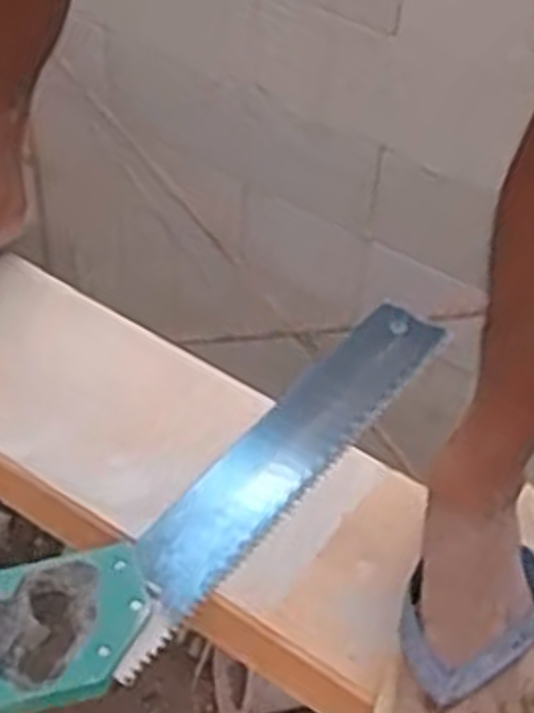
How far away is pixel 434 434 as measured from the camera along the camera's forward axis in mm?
2042

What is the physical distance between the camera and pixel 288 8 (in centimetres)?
208.1

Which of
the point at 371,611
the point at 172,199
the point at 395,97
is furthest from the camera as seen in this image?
the point at 172,199

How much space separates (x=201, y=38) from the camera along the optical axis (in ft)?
7.155

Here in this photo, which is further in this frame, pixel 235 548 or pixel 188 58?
pixel 188 58

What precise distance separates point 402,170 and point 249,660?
1392mm

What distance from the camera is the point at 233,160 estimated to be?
2.230 m

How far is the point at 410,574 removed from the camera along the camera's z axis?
2.784ft

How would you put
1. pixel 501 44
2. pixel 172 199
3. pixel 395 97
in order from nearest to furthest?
pixel 501 44
pixel 395 97
pixel 172 199

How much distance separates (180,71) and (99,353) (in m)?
1.307

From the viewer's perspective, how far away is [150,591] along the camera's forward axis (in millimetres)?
827

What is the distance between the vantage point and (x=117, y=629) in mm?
804

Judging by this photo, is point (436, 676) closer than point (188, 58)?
Yes

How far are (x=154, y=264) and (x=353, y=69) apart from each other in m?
0.539

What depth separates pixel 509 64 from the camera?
1843 millimetres

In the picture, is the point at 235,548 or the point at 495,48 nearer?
the point at 235,548

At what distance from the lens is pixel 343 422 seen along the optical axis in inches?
37.71

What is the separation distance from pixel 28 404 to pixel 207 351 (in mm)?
1325

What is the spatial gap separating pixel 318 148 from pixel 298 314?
29.5cm

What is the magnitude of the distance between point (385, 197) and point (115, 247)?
56.4cm

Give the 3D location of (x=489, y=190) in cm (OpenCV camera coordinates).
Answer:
(35.2, -25.9, 198.2)

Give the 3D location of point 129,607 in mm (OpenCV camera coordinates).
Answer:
(-96, 175, 816)

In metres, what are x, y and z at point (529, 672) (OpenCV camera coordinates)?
(0.170, 0.204, 0.762)
